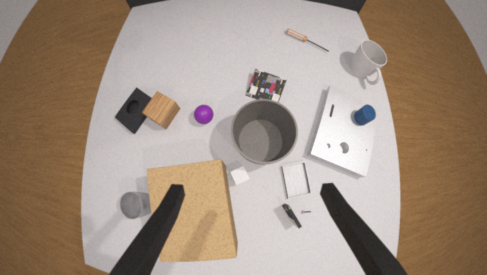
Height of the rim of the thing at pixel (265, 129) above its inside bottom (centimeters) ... 8
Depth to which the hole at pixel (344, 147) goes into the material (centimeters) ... 2
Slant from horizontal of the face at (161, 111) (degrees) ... 0
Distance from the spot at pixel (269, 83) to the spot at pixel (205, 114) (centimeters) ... 17
